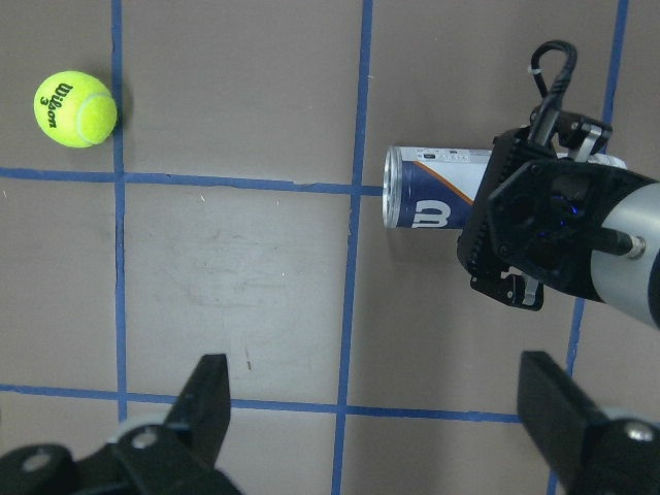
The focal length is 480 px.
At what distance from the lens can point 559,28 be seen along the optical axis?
452 millimetres

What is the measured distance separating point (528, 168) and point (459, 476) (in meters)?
0.41

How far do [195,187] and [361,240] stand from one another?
6.86 inches

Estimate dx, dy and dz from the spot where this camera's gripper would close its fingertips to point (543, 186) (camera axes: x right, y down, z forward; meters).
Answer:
(0.093, -0.069, 0.087)

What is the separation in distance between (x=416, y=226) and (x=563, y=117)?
144 mm

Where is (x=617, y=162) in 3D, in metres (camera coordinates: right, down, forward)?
(0.206, -0.062, 0.355)

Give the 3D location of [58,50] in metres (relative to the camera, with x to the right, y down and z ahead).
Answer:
(-0.269, -0.188, 0.460)

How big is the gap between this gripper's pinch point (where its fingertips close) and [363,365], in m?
0.36

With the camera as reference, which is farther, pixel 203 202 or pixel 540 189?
pixel 203 202

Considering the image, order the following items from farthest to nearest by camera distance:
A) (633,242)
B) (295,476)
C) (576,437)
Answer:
(295,476) > (633,242) > (576,437)

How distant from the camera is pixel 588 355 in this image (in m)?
0.51

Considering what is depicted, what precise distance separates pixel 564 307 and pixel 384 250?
196mm

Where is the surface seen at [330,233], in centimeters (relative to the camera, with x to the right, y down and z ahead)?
(-0.8, -1.2, 48.7)

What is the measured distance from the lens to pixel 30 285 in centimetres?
50.0

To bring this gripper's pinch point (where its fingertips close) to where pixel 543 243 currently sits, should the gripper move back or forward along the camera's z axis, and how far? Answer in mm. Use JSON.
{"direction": "forward", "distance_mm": 96}

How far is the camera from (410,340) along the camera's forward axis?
505 millimetres

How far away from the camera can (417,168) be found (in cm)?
40.9

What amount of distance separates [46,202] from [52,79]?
0.13 m

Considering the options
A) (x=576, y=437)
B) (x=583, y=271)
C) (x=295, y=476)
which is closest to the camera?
(x=576, y=437)

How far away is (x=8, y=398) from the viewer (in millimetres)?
521

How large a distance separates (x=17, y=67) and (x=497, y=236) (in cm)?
47.7

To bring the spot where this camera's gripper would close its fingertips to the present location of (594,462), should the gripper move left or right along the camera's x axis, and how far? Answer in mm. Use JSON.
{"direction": "right", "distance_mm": 36}

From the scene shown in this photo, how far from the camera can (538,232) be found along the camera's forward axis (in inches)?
9.95

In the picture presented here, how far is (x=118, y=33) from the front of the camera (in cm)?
45.7

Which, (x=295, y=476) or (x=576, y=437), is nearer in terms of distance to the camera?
(x=576, y=437)

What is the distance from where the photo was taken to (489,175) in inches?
12.34

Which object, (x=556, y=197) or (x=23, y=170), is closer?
(x=556, y=197)
